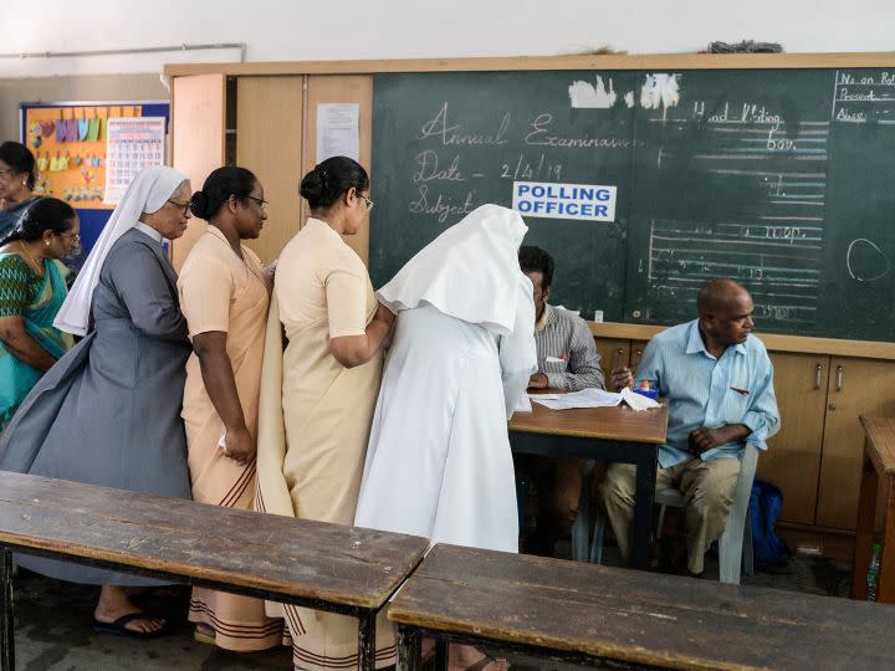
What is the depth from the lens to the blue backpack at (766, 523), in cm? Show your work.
Edges: (763, 480), (771, 568)
Actual span across the line of sight ≈ 36.1 cm
Apparent span = sqrt((771 - 763)^2 + (568 - 480)^2) = 88 px
Focal length ≈ 970 px
Depth = focal length * actual span / apparent span = 970 * 36.1 / 88 = 397.9 cm
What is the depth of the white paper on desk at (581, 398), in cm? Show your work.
Edges: (532, 402), (621, 396)
Actual span across the line of sight ≈ 31.4 cm
Apparent span = sqrt((621 - 532)^2 + (402 - 396)^2) = 89 px
Depth = focal length * actual span / apparent span = 970 * 31.4 / 89 = 342.2 cm
